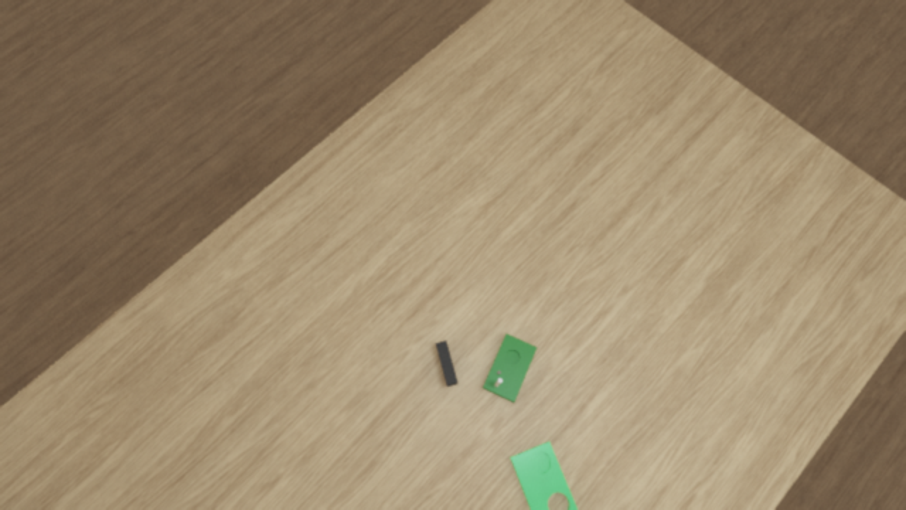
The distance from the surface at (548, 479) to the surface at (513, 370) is 14.7 cm.
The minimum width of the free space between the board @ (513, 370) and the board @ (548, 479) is 6.3 cm.
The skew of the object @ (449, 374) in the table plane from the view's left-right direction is 74°.
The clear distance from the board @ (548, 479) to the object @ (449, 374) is 11.9 cm.
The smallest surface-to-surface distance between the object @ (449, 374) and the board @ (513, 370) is 3.4 cm.
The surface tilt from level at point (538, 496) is 0°.
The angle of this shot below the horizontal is 71°.
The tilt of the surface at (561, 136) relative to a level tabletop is 0°.
